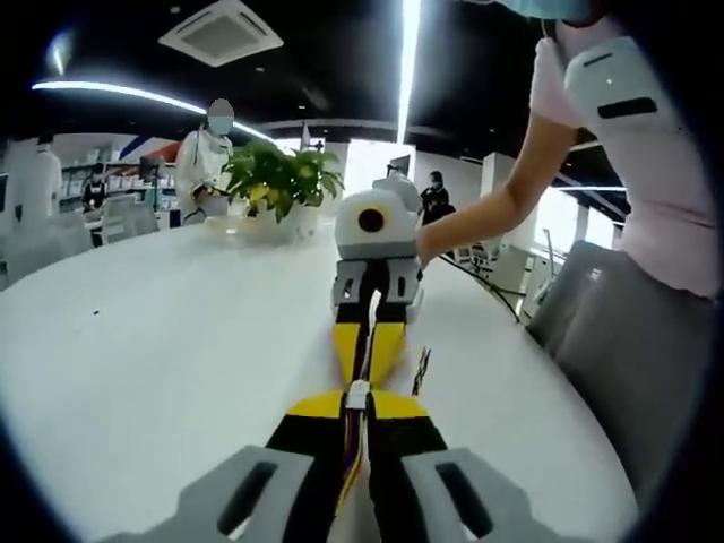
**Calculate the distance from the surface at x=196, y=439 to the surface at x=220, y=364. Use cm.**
It's about 8.1cm.

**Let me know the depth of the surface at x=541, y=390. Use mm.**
It's about 170mm away.

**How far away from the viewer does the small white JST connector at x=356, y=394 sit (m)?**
It's about 0.120m away.

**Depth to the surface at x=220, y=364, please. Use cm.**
The surface at x=220, y=364 sits about 17.1cm away.

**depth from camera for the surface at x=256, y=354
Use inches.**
About 7.7in from the camera.

